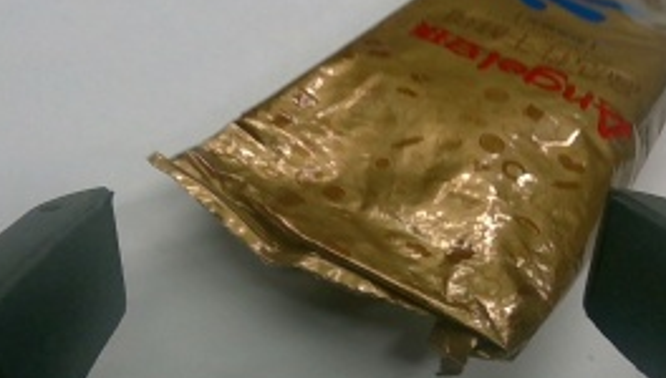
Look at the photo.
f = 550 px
Give the 3D distance separating the packet at <465, 167> and the surface at <64, 172>.
A) 0.203 m B) 0.413 m C) 0.100 m
C)
Give the 3D distance separating the surface at <192, 11> and the surface at <649, 3>.
A) 0.084 m B) 0.245 m C) 0.144 m
C)
Give the 3D distance separating the surface at <213, 187> and the surface at <129, 364>.
A) 0.042 m B) 0.059 m C) 0.020 m D) 0.029 m
A)
Give the 3D distance separating the surface at <467, 119> and the surface at <437, 172>.
A) 0.018 m B) 0.008 m
A)
Relative to the camera, is the surface at <192, 11> farther off than the packet at <465, 167>?
A) No B) Yes
B)
What's the depth of the surface at <437, 172> in this frame?
A) 0.060 m B) 0.121 m
B)
Say the depth of the surface at <649, 3>.
A) 0.172 m B) 0.248 m
A)
